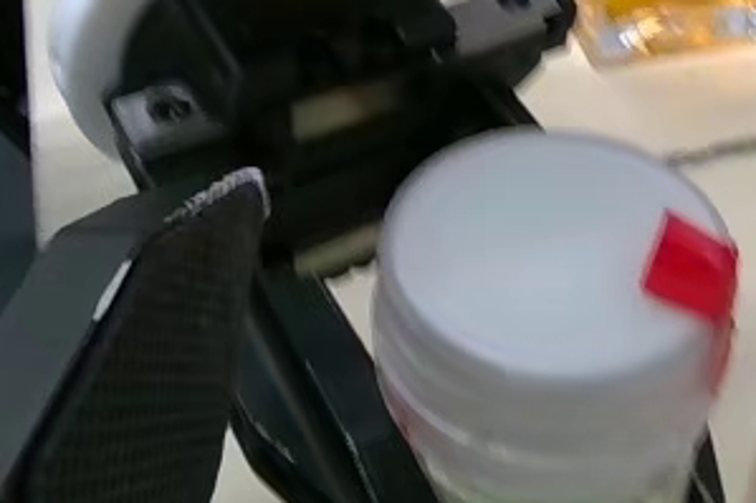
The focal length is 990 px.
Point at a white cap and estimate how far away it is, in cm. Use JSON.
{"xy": [542, 380], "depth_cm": 9.7}
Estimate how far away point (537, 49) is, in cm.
17.5
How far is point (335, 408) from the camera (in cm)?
12.2
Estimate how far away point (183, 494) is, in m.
0.078
